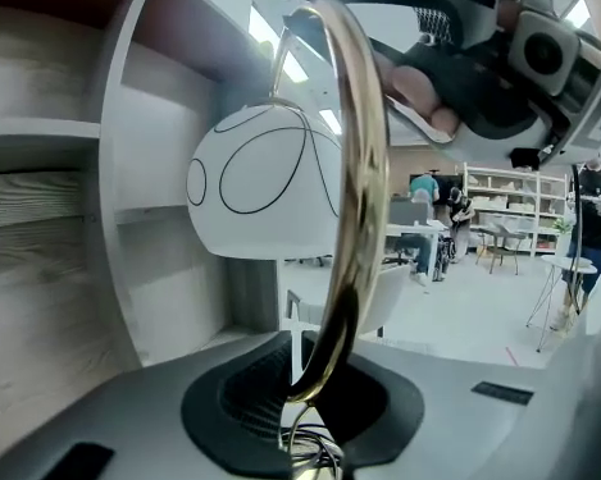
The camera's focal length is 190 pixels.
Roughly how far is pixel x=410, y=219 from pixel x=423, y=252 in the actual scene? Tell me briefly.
~21.0 in
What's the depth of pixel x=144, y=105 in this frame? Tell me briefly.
About 8.3 in from the camera.
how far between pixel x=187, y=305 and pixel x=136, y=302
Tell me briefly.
Just about 4.0 in.
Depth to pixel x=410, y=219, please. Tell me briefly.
Roughly 76.1 in.
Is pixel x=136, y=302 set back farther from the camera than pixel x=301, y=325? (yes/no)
no
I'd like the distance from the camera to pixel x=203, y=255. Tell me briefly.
It's roughly 14.0 in from the lens.
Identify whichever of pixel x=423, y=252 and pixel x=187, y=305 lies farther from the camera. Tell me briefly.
That would be pixel x=423, y=252.
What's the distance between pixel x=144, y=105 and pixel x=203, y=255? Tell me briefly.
I'd say 11.2 in.
